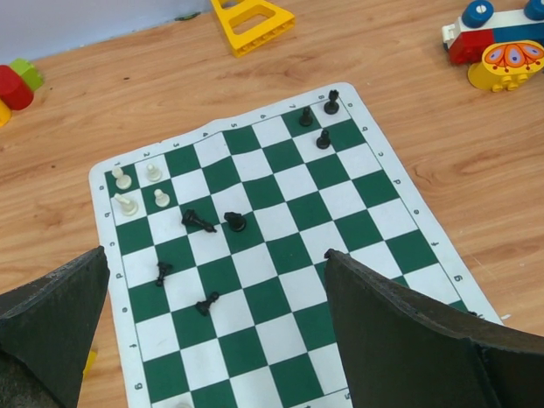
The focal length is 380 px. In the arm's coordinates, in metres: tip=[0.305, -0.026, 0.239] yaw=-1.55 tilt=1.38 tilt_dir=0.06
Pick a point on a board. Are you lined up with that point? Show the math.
Board: at (247, 361)
Spot straight below the gripper: (257, 346)
Gap right in the picture ≈ -0.009 m
Gap up in the picture ≈ -0.013 m
Picture right, in the arm's axes = (cos(yaw), sin(yaw)) = (cos(-1.55), sin(-1.55)) = (0.021, -1.000)
Picture up, in the arm's axes = (-sin(yaw), cos(yaw)) = (1.000, 0.021)
Move = gap right * picture right + gap up * picture up = -0.009 * (0.021, -1.000) + (-0.013) * (1.000, 0.021) = (-0.013, 0.009) m
New position = tip + move = (0.305, -0.026) + (-0.013, 0.009) = (0.292, -0.017) m
Length of the move = sqrt((-0.013)^2 + 0.009^2) = 0.016 m
Lined up (within 0.02 m)? 0.016 < 0.02, so yes
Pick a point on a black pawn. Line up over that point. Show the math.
Black pawn: at (331, 105)
Spot straight below the gripper: (257, 346)
Gap right in the picture ≈ 0.098 m
Gap up in the picture ≈ 0.263 m
Picture right, in the arm's axes = (cos(yaw), sin(yaw)) = (cos(-1.55), sin(-1.55)) = (0.021, -1.000)
Picture up, in the arm's axes = (-sin(yaw), cos(yaw)) = (1.000, 0.021)
Move = gap right * picture right + gap up * picture up = 0.098 * (0.021, -1.000) + 0.263 * (1.000, 0.021) = (0.265, -0.092) m
New position = tip + move = (0.305, -0.026) + (0.265, -0.092) = (0.570, -0.118) m
Length of the move = sqrt(0.265^2 + (-0.092)^2) = 0.281 m
Already lined up (within 0.02 m)? 0.281 >= 0.02, so no
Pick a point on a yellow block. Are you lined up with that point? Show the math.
Yellow block: at (512, 61)
Spot straight below the gripper: (257, 346)
Gap right in the picture ≈ 0.289 m
Gap up in the picture ≈ 0.281 m
Picture right, in the arm's axes = (cos(yaw), sin(yaw)) = (cos(-1.55), sin(-1.55)) = (0.021, -1.000)
Picture up, in the arm's axes = (-sin(yaw), cos(yaw)) = (1.000, 0.021)
Move = gap right * picture right + gap up * picture up = 0.289 * (0.021, -1.000) + 0.281 * (1.000, 0.021) = (0.287, -0.283) m
New position = tip + move = (0.305, -0.026) + (0.287, -0.283) = (0.592, -0.309) m
Length of the move = sqrt(0.287^2 + (-0.283)^2) = 0.403 m
Lined up (within 0.02 m)? 0.403 >= 0.02, so no
